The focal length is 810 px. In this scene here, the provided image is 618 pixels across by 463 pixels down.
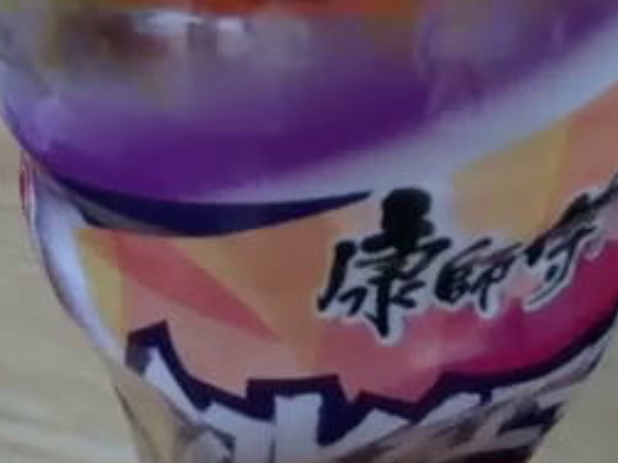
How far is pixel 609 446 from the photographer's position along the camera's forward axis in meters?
0.212

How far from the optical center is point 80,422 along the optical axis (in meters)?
0.212

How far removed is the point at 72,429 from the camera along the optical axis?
0.210m

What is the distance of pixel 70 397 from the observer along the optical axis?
0.218 metres
